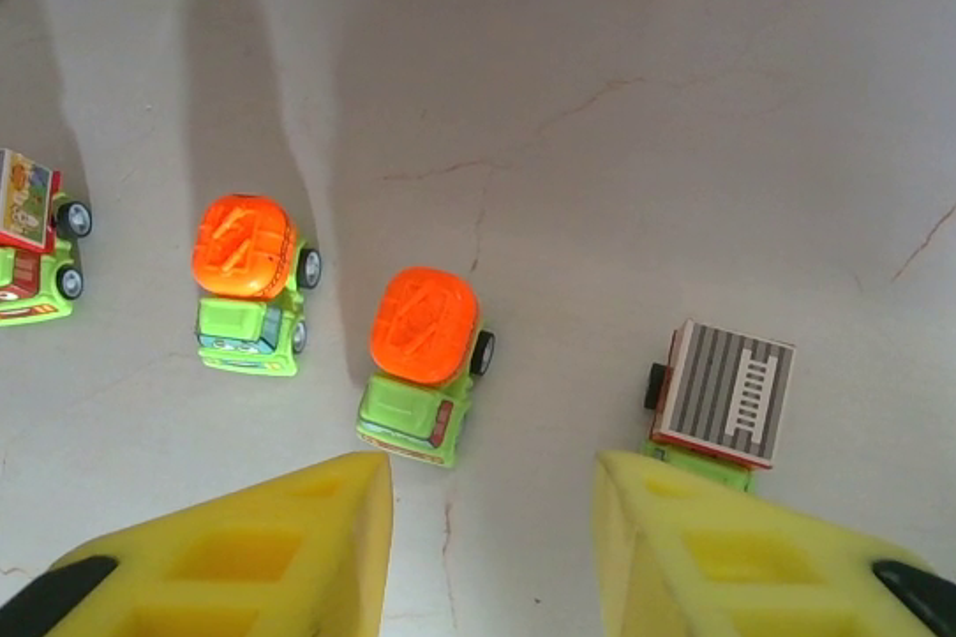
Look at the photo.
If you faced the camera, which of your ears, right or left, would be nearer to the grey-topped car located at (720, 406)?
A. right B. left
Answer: B
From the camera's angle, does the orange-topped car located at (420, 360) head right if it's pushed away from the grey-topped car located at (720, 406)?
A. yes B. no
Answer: B
